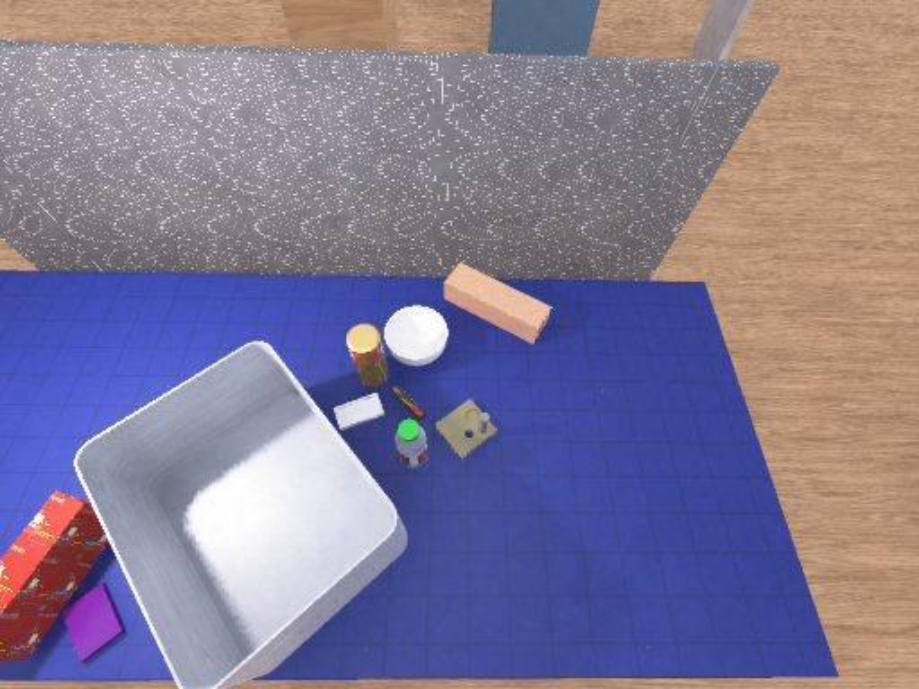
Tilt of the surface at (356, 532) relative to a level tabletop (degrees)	0
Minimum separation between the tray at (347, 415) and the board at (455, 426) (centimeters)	9
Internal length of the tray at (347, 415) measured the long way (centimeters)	7
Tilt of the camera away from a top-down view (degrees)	30
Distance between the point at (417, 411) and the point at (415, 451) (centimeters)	10
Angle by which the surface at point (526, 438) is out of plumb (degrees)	90
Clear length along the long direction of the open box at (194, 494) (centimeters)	33
